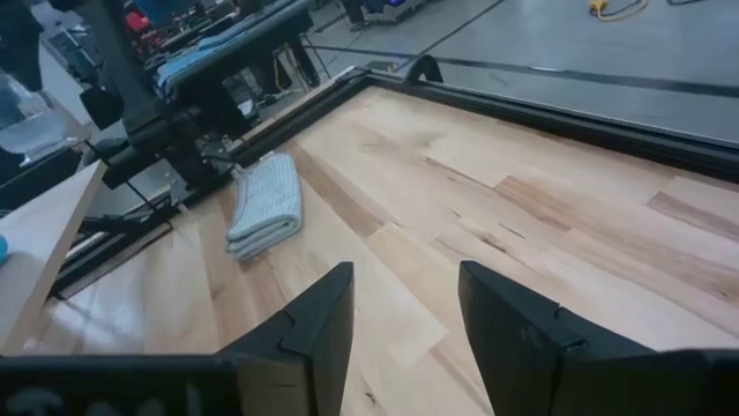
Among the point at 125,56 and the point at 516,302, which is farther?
the point at 125,56

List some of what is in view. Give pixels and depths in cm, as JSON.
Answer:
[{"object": "grey cloth", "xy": [266, 207], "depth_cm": 49.3}]

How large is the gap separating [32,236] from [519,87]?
7.757 ft

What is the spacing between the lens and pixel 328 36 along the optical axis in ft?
16.892

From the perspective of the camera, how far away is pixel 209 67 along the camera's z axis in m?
0.943

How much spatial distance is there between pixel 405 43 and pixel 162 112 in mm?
3482

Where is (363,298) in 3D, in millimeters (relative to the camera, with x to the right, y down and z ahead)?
(-7, 80, 341)

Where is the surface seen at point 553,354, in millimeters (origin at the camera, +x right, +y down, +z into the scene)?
(30, 23, 61)

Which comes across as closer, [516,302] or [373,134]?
[516,302]

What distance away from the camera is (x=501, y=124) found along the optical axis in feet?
1.483

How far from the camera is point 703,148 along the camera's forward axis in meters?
0.291

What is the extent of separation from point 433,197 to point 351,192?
11.9 cm

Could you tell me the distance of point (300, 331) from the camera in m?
0.065

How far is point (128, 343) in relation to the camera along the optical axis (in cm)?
43.8

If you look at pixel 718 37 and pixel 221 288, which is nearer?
pixel 221 288

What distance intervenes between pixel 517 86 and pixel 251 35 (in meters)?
1.788

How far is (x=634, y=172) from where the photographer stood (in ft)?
1.042

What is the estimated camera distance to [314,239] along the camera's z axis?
0.438 meters
